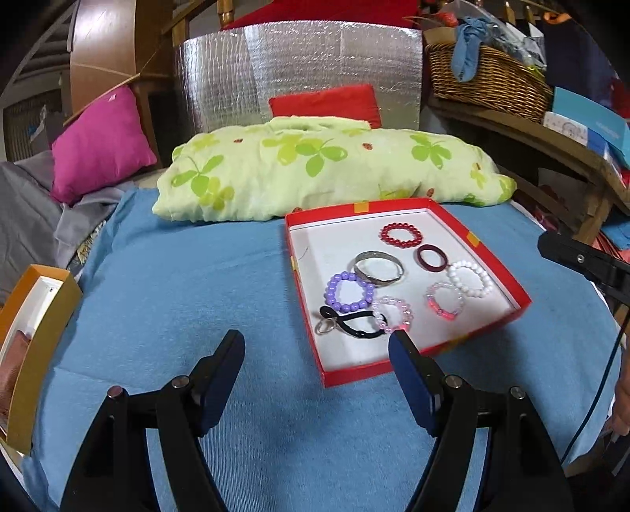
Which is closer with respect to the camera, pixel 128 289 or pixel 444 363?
pixel 444 363

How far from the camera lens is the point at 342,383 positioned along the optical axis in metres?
0.194

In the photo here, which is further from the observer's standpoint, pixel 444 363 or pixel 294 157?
pixel 294 157

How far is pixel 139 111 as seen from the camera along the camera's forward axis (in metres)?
0.526

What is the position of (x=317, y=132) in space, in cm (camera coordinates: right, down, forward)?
(0.5, -27.3, 42.4)

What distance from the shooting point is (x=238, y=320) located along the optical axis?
0.257 meters

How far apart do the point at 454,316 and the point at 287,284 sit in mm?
202

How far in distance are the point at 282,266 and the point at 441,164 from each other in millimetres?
359

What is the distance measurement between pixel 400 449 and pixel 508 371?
14.2cm

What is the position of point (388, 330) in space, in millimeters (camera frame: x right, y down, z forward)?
(74, 60, 228)

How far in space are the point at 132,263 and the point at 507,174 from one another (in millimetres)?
1201

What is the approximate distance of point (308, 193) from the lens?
39.1cm

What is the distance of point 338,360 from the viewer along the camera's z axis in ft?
0.688

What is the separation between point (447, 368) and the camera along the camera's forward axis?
192mm

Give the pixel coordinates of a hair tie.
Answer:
(350, 327)

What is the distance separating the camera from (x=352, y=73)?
0.721m

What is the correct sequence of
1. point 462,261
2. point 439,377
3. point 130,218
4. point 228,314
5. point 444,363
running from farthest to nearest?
1. point 130,218
2. point 462,261
3. point 228,314
4. point 444,363
5. point 439,377

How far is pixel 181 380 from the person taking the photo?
0.071 meters
